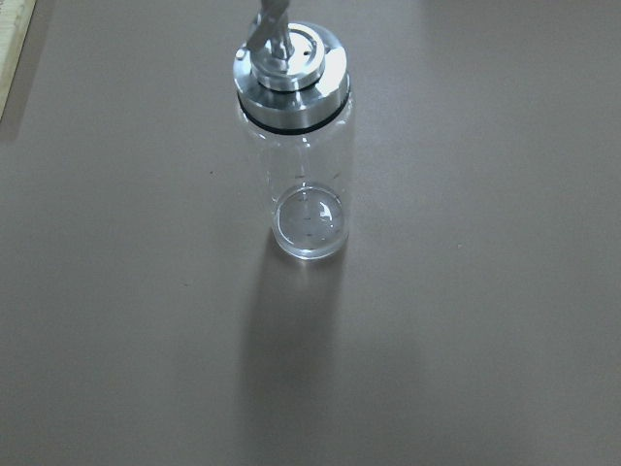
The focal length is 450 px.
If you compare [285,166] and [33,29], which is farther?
[33,29]

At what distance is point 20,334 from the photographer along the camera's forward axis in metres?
0.321

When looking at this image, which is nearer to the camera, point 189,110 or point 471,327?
point 471,327

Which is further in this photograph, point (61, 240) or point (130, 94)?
point (130, 94)

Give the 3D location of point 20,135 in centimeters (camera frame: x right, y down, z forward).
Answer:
(-25.4, -8.4, 39.1)

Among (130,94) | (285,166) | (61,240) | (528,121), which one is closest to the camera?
(285,166)

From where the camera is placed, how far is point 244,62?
195 mm

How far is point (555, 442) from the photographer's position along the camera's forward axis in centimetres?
28.1

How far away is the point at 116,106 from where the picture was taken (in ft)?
1.310

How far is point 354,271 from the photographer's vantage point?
0.330 m

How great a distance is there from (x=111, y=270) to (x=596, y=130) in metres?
0.405

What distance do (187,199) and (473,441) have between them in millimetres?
267

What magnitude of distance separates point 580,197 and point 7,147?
476mm

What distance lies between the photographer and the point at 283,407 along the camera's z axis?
0.295m

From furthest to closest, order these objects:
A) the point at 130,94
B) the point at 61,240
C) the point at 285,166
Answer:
1. the point at 130,94
2. the point at 61,240
3. the point at 285,166

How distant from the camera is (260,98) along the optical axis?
0.191 meters

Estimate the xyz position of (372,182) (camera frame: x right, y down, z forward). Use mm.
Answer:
(48, -40, 360)

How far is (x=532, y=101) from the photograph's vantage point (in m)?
0.385

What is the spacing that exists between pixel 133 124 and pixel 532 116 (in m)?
0.342

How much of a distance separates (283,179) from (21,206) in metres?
0.256

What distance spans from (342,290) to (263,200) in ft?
0.315

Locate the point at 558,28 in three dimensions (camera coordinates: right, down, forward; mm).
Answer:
(230, -189, 416)

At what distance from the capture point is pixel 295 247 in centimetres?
32.9
